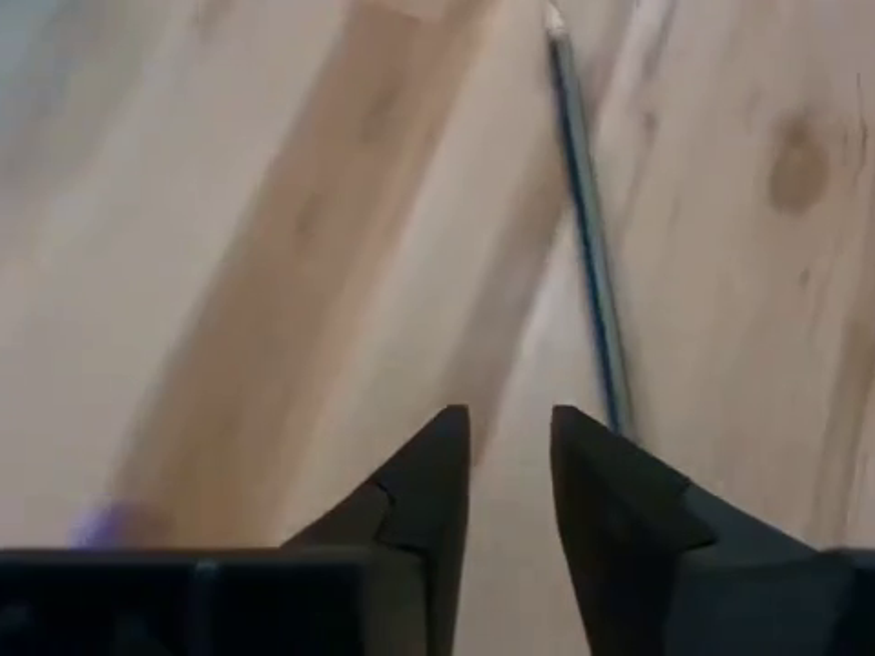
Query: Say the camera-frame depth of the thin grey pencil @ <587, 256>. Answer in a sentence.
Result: Its depth is about 17.5 cm.
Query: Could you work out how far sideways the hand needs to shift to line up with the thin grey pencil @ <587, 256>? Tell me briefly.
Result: Best guess: 2.6 cm right.
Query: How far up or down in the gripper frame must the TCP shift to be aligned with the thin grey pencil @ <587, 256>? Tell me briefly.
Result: A correction of 1.7 cm up.
